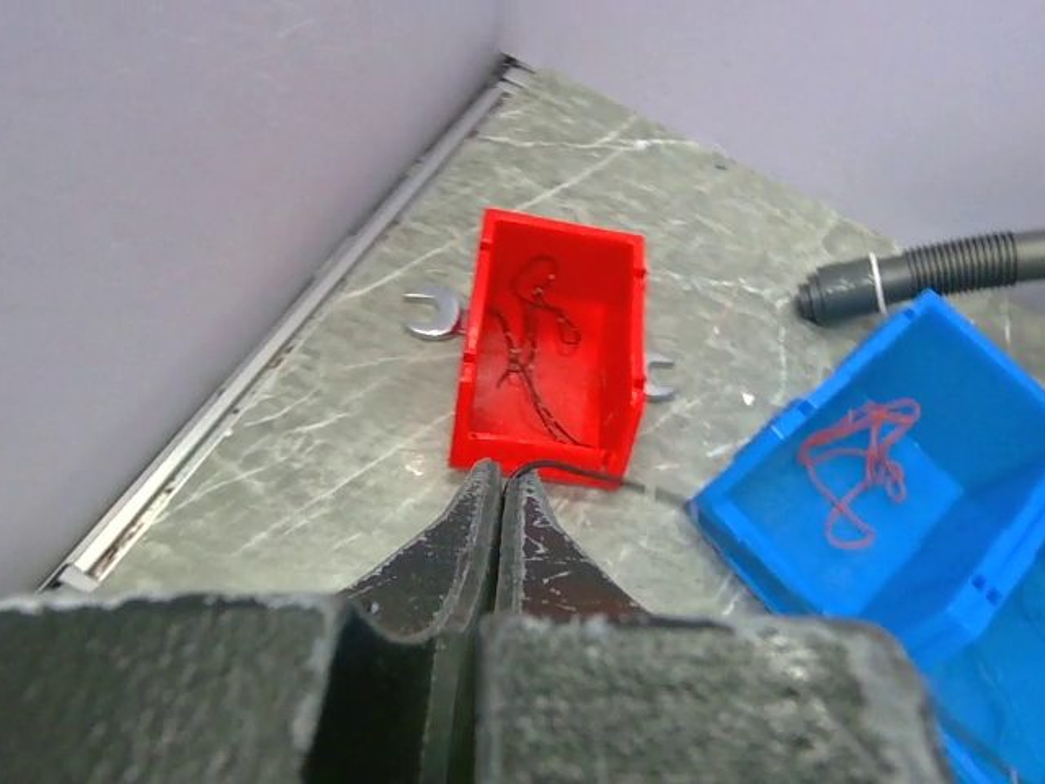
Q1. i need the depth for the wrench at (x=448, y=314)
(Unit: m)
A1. about 0.558m

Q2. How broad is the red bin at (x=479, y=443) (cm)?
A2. about 12.2cm

